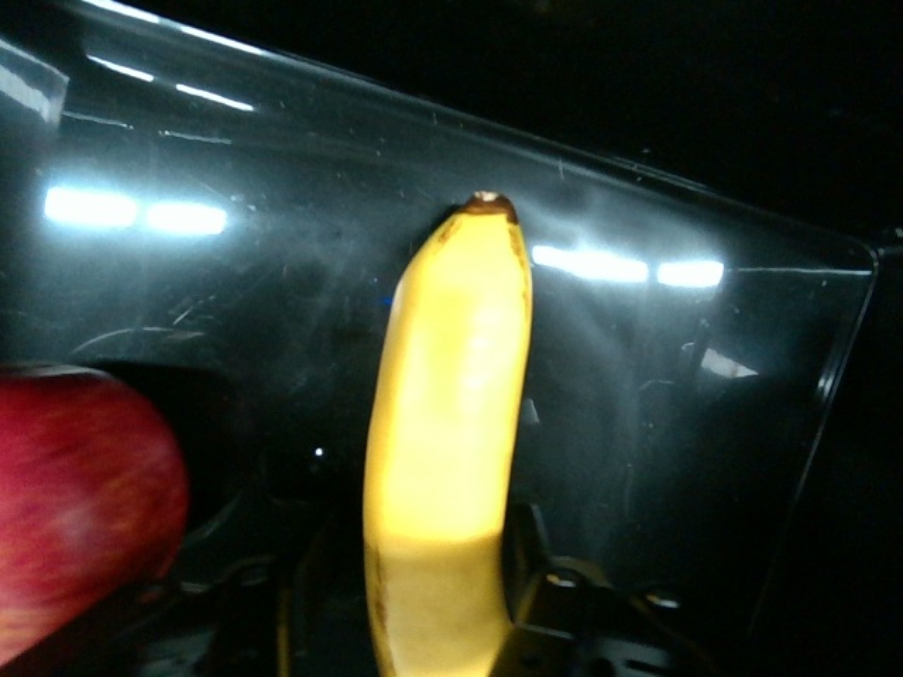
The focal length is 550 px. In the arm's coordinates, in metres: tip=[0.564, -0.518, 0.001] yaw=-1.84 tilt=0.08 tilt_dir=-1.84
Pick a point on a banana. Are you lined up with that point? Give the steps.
Banana: at (443, 422)
Where the gripper would land: (421, 551)
Gap right in the image ~ 0.007 m
Gap up in the image ~ 0.047 m
Image right, in the arm's axes = (cos(yaw), sin(yaw)) = (cos(-1.84), sin(-1.84)) = (-0.266, -0.964)
Image up, in the arm's axes = (-sin(yaw), cos(yaw)) = (0.964, -0.266)
Move = gap right * image right + gap up * image up = 0.007 * (-0.266, -0.964) + 0.047 * (0.964, -0.266) = (0.043, -0.019) m
New position = tip + move = (0.564, -0.518) + (0.043, -0.019) = (0.607, -0.537) m
Length of the move = sqrt(0.043**2 + (-0.019)**2) = 0.047 m
Lined up (within 0.02 m)? 0.047 >= 0.02, so no
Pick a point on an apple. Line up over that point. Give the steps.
Apple: at (92, 471)
Where the gripper would land: (421, 551)
Gap right in the image ~ -0.063 m
Gap up in the image ~ 0.044 m
Image right, in the arm's axes = (cos(yaw), sin(yaw)) = (cos(-1.84), sin(-1.84)) = (-0.266, -0.964)
Image up, in the arm's axes = (-sin(yaw), cos(yaw)) = (0.964, -0.266)
Move = gap right * image right + gap up * image up = -0.063 * (-0.266, -0.964) + 0.044 * (0.964, -0.266) = (0.059, 0.049) m
New position = tip + move = (0.564, -0.518) + (0.059, 0.049) = (0.623, -0.469) m
Length of the move = sqrt(0.059**2 + 0.049**2) = 0.077 m
Already lined up (within 0.02 m)? 0.077 >= 0.02, so no
